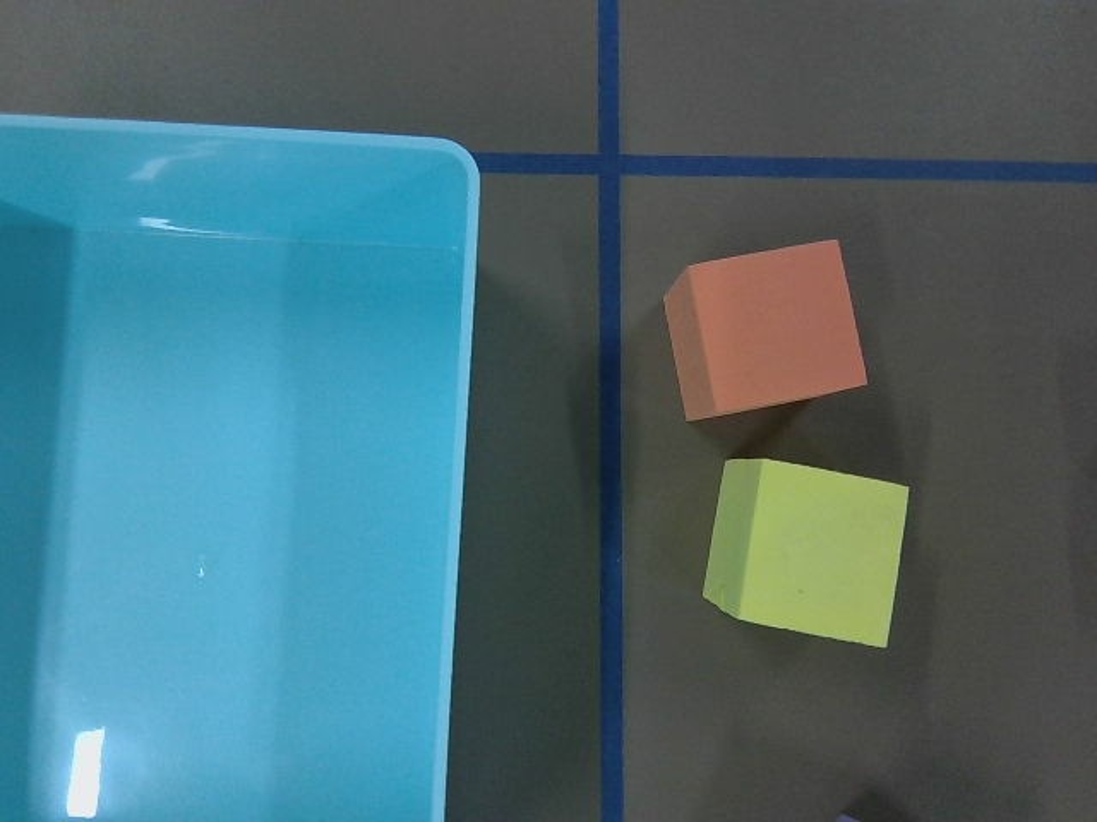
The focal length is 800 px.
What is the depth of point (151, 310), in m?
0.362
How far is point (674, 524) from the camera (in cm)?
36.9
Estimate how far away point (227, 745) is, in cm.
35.1
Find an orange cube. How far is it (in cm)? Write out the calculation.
Location: (763, 326)
Edges: (672, 346), (852, 311)
Size in the image = sqrt((852 - 672)^2 + (346 - 311)^2) = 183 px
Physical size: about 7.8 cm
Depth = focal length * physical size / size in the image = 800 * 7.8 / 183 = 34.1 cm
